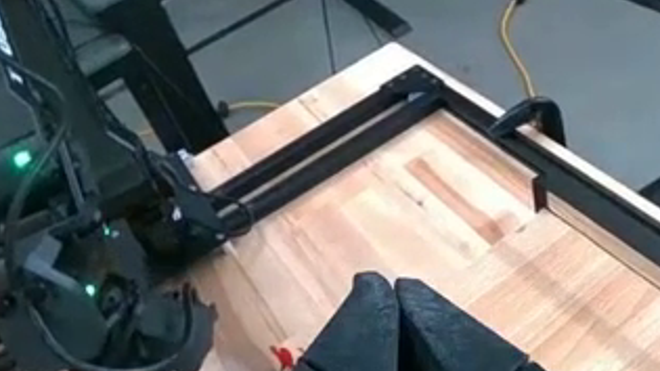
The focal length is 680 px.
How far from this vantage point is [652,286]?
0.40 m

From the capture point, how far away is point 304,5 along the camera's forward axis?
308.5 centimetres

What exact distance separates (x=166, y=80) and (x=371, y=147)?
1.734 feet

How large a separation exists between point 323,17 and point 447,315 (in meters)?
2.96

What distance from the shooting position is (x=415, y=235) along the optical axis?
0.70 m

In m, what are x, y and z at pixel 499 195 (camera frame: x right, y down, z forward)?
(0.176, 0.011, 0.700)

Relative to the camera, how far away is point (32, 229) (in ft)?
1.46

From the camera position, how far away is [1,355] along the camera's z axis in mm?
734

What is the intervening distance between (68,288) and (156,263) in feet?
1.07

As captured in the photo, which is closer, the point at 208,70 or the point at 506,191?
the point at 506,191

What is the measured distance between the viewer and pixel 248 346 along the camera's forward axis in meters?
0.66

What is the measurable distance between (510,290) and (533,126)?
1.137ft

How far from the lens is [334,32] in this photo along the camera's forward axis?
2.83 meters

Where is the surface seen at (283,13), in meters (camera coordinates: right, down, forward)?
(-0.209, -0.785, 3.088)

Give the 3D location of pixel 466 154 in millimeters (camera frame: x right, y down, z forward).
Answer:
(153, -35, 760)

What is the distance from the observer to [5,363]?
72.9 centimetres

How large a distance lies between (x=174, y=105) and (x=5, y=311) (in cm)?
85.2

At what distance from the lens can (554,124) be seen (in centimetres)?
73.8

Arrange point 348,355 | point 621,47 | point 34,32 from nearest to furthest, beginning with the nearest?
point 348,355 → point 34,32 → point 621,47

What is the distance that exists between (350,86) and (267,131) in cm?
12.8

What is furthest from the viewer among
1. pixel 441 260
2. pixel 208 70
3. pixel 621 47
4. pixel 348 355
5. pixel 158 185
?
pixel 208 70

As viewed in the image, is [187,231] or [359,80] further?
[359,80]

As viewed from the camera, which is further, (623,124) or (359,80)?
(623,124)
